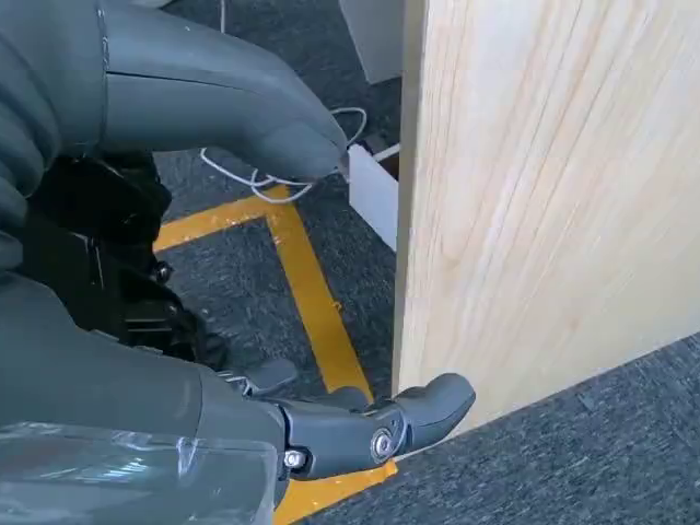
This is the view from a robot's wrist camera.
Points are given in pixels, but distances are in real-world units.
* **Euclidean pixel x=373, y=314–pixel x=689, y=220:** 50.8 cm
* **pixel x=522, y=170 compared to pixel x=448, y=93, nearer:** Pixel x=448, y=93
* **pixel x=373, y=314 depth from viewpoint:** 79.8 cm
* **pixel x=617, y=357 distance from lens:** 65.6 cm
